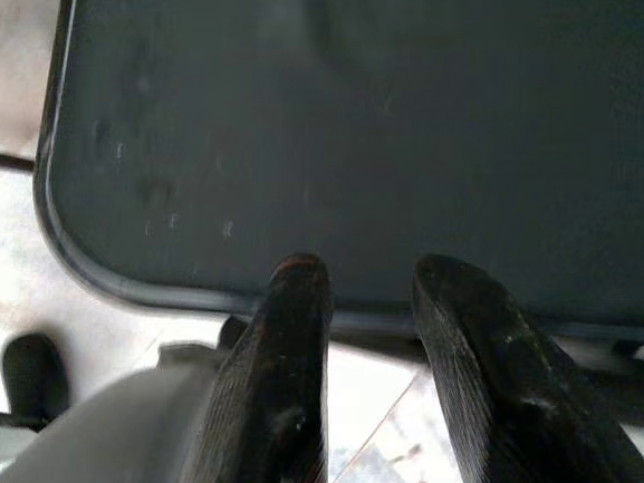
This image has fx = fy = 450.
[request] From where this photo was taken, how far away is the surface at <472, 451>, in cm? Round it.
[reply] 7 cm
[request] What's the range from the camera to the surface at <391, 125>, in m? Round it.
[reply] 0.22 m
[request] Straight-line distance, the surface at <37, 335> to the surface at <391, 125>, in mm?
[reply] 613 mm
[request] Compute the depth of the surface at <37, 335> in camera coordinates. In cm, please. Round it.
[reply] 62 cm
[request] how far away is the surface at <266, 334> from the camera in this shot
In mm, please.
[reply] 67 mm
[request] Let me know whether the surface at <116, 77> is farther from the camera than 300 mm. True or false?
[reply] False
